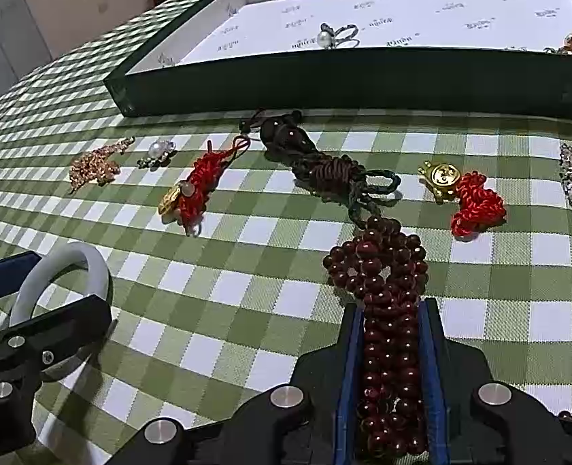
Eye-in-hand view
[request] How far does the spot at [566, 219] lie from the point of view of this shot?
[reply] Around 12.9 cm.
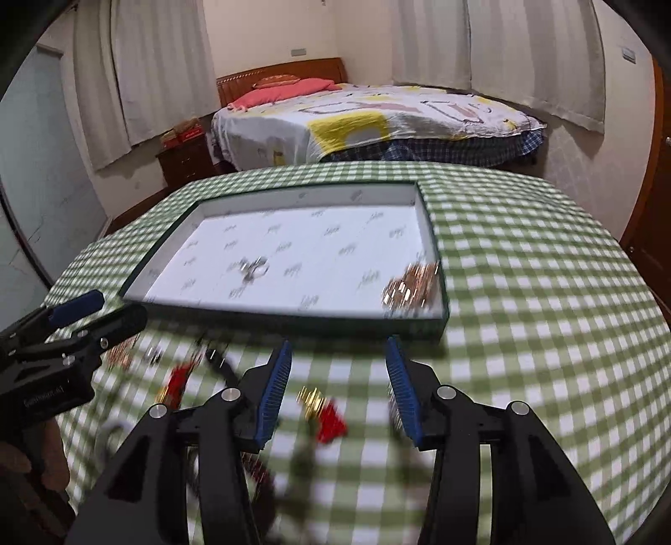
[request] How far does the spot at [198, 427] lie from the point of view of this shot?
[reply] Around 6.2 cm.
